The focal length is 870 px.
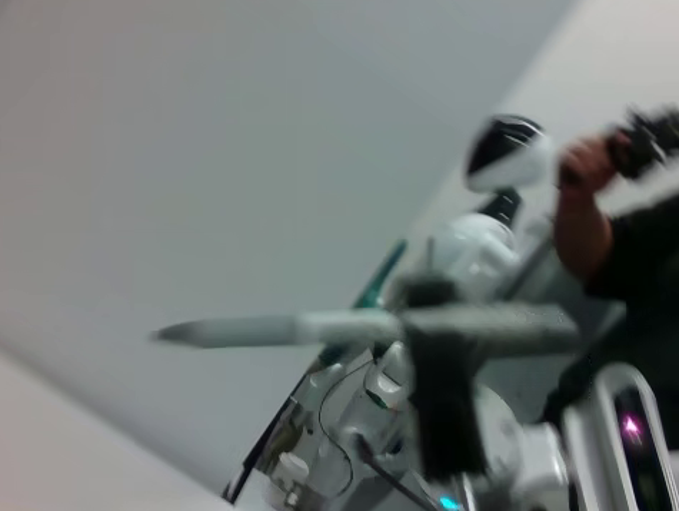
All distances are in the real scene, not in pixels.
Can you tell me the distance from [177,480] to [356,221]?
0.281 m

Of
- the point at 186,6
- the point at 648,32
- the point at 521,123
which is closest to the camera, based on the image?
the point at 186,6

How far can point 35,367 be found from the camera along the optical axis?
788mm

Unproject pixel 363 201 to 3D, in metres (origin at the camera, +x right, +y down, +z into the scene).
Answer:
(0.022, -0.049, 0.787)

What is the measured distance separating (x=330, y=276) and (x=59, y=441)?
0.900 feet

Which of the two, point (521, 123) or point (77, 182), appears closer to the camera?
point (77, 182)

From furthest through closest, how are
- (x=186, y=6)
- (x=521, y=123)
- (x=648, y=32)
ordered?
1. (x=648, y=32)
2. (x=521, y=123)
3. (x=186, y=6)

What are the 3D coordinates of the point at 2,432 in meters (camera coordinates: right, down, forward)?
(-0.252, 0.133, 0.642)

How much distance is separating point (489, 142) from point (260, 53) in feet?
5.104

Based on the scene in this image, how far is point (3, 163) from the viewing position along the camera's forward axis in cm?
76.6

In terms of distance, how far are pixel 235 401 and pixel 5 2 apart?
40.3 cm

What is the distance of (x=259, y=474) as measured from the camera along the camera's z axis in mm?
2347

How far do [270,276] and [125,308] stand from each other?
0.447 ft

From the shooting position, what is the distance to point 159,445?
2.642 feet

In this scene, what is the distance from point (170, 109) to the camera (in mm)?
767

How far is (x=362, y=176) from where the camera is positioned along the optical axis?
2.570ft

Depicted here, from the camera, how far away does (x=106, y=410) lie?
798mm

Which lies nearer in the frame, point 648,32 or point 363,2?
point 363,2

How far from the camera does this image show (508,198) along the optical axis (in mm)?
2269

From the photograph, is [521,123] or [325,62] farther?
[521,123]

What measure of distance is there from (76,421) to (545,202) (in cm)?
178.2

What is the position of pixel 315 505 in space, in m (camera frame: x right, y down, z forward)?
(-0.056, 0.576, 1.985)

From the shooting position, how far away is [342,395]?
202.4 cm
